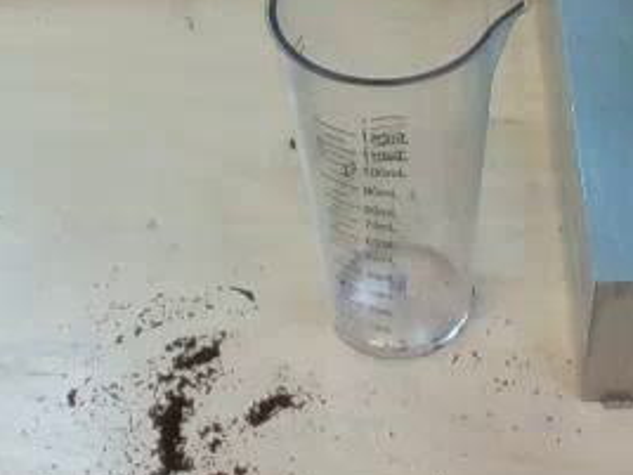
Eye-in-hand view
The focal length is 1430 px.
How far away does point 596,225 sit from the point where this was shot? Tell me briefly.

Roughly 36 cm from the viewpoint.

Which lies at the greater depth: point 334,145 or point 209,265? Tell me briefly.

point 209,265

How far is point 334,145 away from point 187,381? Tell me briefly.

Approximately 10 cm.

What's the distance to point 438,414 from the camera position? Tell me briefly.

39 cm.

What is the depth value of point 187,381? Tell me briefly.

40 cm.

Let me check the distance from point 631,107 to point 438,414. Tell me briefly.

roughly 10 cm

